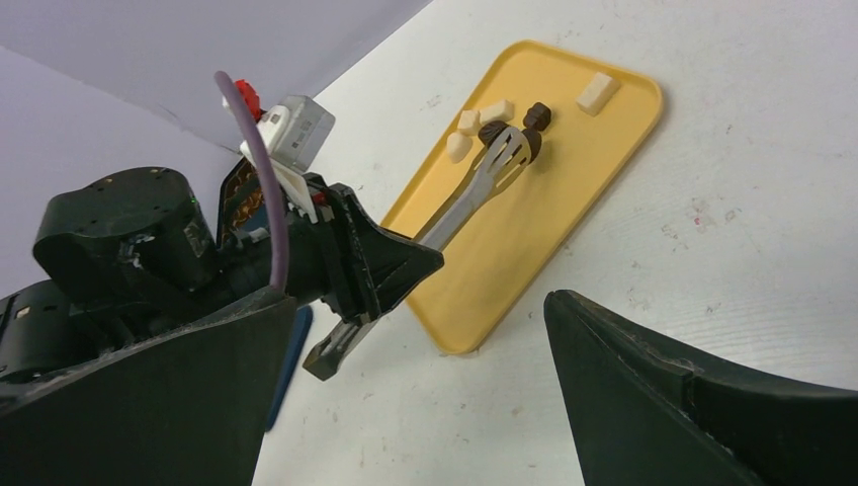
How far sideways must you move the gripper to be aligned with the tray at (526, 233), in millimeters? A rough figure will do. -> right by 98 mm
How far forward along the tool axis does the tray at (526, 233) sit relative to the gripper's fingertips, in millimeters? A rough figure will do. -> 190 mm
